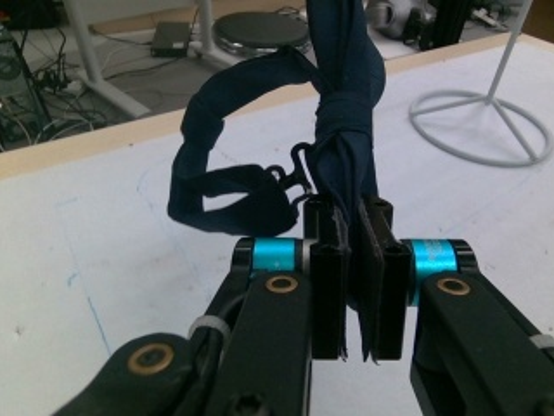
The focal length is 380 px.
Prompt: Of point (274, 134) and point (494, 32), which one is farther from the camera?
Response: Point (494, 32)

Prompt: Of point (90, 80) and point (96, 32), which one is farther from the camera?
Response: Point (96, 32)

Prompt: Of point (149, 59) and point (241, 153), which one is farther from the camera?
Response: Point (149, 59)

Prompt: How far into the scene is point (326, 117), counting from the camera, in m? A rough figure will do.
Response: 0.1 metres

